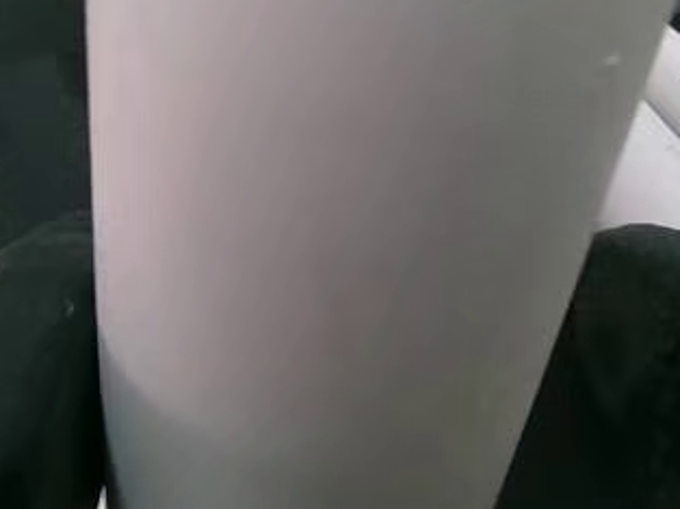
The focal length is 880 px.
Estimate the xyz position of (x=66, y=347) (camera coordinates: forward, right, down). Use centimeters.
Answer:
(6.6, -2.1, 0.7)

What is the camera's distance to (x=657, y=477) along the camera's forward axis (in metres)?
0.075

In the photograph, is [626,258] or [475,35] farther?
[626,258]

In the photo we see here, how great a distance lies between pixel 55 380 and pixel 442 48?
37 millimetres

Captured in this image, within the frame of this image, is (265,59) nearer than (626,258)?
Yes

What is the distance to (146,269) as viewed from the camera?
2.36 inches

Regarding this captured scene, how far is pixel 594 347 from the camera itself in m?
0.085

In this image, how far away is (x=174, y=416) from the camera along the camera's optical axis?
0.065 metres

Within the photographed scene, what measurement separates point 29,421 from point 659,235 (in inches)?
2.34

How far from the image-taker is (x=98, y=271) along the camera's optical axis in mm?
67

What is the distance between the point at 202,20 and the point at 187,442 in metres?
0.032

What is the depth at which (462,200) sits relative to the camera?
2.18 inches

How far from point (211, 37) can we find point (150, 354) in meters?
0.024

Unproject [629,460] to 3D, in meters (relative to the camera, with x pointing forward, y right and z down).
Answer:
(0.079, 0.025, 0.018)

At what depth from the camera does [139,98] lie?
0.055 metres

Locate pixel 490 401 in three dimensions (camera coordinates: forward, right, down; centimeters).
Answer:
(6.7, 1.1, 1.1)

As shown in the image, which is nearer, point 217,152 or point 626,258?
point 217,152

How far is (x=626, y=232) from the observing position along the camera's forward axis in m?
0.087

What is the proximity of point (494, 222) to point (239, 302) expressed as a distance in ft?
0.057

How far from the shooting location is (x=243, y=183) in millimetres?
54

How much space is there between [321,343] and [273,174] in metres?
0.012
